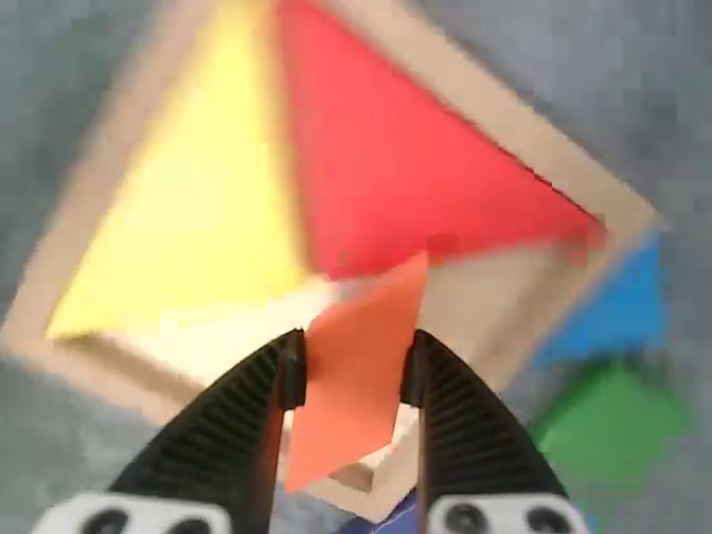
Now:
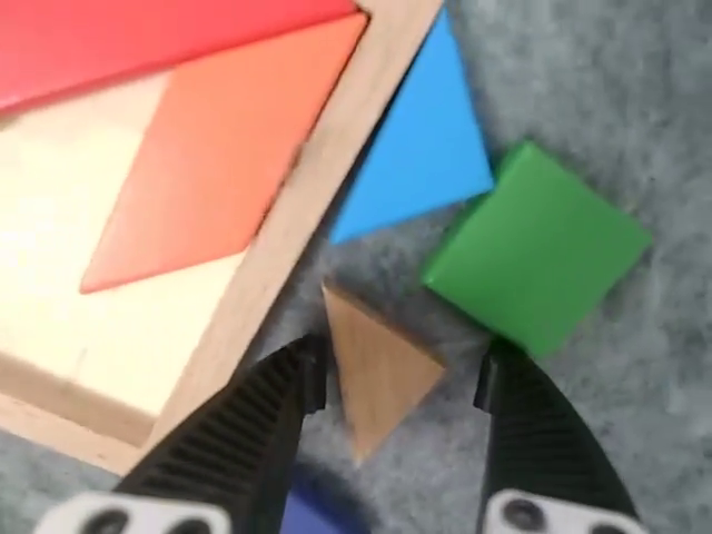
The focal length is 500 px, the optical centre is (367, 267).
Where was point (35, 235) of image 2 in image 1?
hidden
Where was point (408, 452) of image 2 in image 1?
hidden
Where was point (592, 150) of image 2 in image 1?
out of view
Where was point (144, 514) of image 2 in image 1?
on the gripper
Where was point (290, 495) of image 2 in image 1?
out of view
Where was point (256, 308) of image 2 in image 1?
hidden
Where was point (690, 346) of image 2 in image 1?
out of view
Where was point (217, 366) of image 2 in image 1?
hidden
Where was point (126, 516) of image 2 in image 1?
on the gripper
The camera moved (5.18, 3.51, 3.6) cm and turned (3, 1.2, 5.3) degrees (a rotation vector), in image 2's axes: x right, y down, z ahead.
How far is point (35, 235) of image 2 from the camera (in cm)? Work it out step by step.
Same point in image 1: hidden, so can't triangulate
Depth by eye ~ 10.2 cm
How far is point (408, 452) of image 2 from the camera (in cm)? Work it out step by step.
Same point in image 1: hidden, so can't triangulate
Depth by eye ~ 12.7 cm
